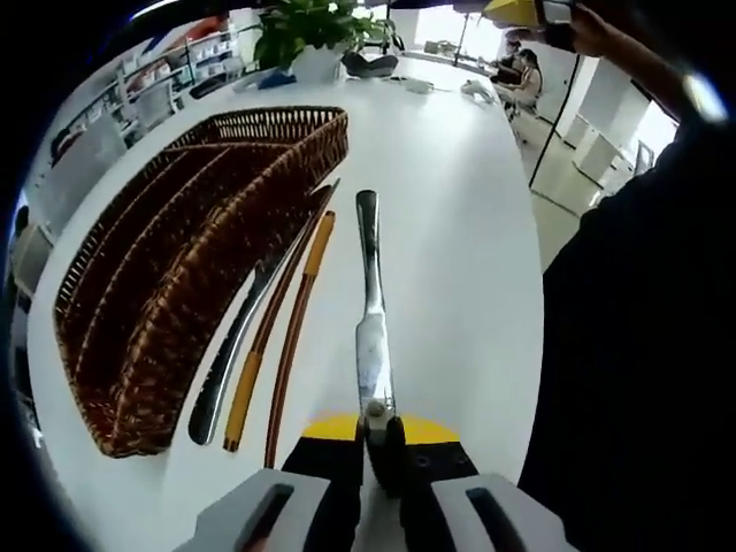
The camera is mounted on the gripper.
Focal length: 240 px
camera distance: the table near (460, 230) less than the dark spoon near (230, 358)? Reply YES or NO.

NO.

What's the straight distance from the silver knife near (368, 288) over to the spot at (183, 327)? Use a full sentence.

The 3D distance between the silver knife near (368, 288) and the spot at (183, 327) comes to 11.9 centimetres.

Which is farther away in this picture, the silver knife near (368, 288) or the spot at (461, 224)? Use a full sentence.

Comparing the spot at (461, 224) and the silver knife near (368, 288), the more distant object is the spot at (461, 224).

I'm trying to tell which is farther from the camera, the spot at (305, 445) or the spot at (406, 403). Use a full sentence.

Of the pair the spot at (305, 445) and the spot at (406, 403), the one farther out is the spot at (406, 403).

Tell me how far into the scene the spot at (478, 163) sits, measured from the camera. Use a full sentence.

In this image, the depth of the spot at (478, 163) is roughly 25.2 centimetres.

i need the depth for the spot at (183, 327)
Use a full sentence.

In camera coordinates, the spot at (183, 327) has a depth of 10.3 centimetres.

